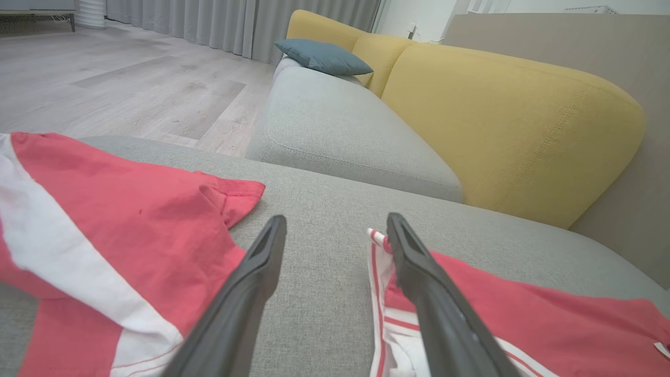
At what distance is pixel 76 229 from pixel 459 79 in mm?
1018

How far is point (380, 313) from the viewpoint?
7.61 inches

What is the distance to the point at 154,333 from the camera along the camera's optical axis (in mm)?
140

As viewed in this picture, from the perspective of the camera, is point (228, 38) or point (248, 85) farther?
point (228, 38)

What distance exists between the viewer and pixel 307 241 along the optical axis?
25.0 centimetres

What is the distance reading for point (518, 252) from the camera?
1.171 ft

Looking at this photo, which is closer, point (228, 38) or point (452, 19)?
point (452, 19)

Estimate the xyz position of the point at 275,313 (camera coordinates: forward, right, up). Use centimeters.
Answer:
(18.3, -4.3, -8.2)

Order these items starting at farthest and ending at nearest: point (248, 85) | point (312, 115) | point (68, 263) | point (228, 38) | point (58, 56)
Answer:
point (228, 38)
point (248, 85)
point (58, 56)
point (312, 115)
point (68, 263)

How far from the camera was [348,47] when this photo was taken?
248.9 cm

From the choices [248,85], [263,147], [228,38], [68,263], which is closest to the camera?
[68,263]

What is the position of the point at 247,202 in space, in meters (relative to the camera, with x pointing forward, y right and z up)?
(0.253, -0.086, -0.003)

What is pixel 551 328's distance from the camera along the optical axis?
0.704 ft

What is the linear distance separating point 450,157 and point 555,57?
0.56 meters

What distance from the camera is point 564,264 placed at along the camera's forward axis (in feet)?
1.22

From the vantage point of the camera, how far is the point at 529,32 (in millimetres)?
992

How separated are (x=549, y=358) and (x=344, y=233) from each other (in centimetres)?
20.3

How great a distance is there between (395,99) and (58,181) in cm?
136.3

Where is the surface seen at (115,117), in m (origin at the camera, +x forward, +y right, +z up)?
(1.070, -0.952, 0.358)

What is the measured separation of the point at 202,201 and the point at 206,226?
19mm

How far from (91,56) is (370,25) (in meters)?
2.89

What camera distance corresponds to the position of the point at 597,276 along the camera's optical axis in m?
0.38

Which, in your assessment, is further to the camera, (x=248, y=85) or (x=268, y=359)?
(x=248, y=85)
